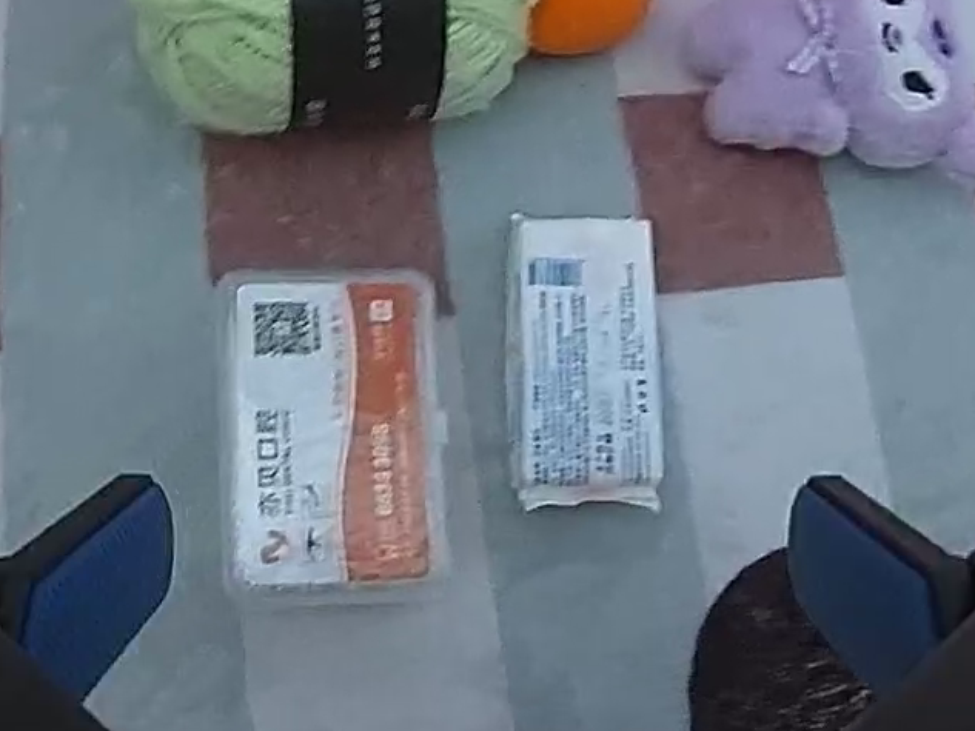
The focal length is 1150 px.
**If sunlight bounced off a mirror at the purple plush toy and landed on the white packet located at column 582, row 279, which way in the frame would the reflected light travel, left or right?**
left

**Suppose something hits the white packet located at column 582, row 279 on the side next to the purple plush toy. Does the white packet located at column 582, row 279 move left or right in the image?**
left

